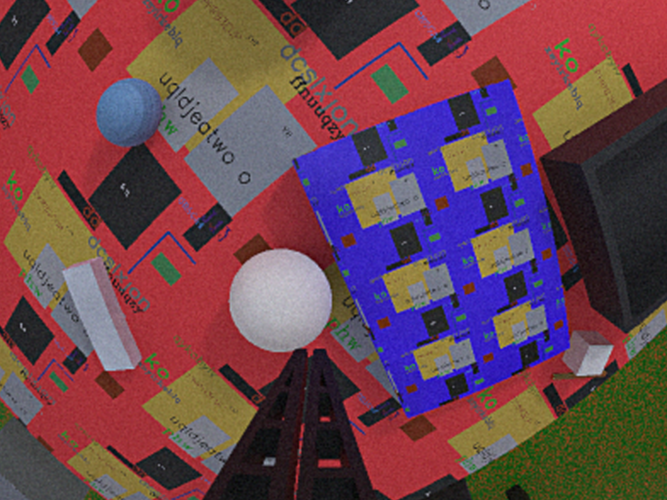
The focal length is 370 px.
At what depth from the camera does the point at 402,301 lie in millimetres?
208

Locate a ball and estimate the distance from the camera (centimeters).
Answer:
[279,300], 17.7 centimeters

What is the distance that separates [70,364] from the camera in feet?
0.844

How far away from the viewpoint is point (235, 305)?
0.607 feet

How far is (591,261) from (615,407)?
6.096 ft

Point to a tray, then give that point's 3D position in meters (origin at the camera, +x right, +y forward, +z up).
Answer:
[659, 187], at (0.247, 0.206, 0.048)

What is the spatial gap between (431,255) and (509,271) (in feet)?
0.165

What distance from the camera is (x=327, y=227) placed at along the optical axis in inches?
7.72

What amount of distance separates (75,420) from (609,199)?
0.491 m

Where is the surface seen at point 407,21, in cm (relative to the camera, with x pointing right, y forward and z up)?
(4.1, 18.5, 13.2)

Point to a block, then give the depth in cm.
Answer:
(102, 315), 22.5 cm

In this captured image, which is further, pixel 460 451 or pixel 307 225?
pixel 460 451

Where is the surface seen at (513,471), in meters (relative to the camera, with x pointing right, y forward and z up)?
(0.872, 1.470, -1.097)

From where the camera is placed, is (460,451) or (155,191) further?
(460,451)

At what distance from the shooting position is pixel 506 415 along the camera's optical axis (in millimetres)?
266

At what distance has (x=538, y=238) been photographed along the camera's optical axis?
0.645 ft

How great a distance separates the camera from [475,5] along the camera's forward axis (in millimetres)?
180

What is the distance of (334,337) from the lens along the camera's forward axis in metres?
0.243

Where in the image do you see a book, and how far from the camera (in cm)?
[444,244], 19.8 cm

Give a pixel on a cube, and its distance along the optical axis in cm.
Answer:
(587, 352), 21.9 cm

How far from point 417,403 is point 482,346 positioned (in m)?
0.058
